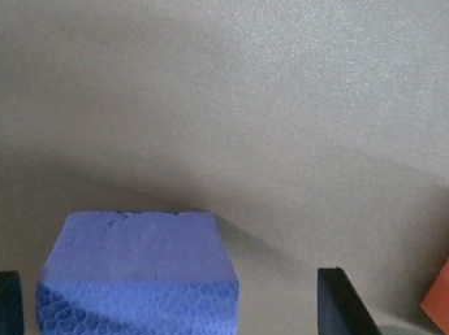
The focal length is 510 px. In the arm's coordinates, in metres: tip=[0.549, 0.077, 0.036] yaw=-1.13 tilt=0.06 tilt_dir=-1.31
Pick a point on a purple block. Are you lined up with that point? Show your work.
Purple block: pixel (137, 308)
Spot straight below the gripper: (170, 278)
Error right in the picture ≈ -0.010 m
Error up in the picture ≈ 0.000 m
Picture right, in the arm's axes = (cos(yaw), sin(yaw)) = (cos(-1.13), sin(-1.13)) = (0.427, -0.904)
Picture up, in the arm's axes = (-sin(yaw), cos(yaw)) = (0.904, 0.427)
Move = error right × picture right + error up × picture up = -0.010 × (0.427, -0.904) + 0.000 × (0.904, 0.427) = (-0.004, 0.009) m
Goal = tip + move = (0.549, 0.077) + (-0.004, 0.009) = (0.545, 0.086) m
Length of the move = √((-0.004)² + 0.009²) = 0.010 m
Lined up (within 0.02 m)? 0.010 < 0.02, so yes
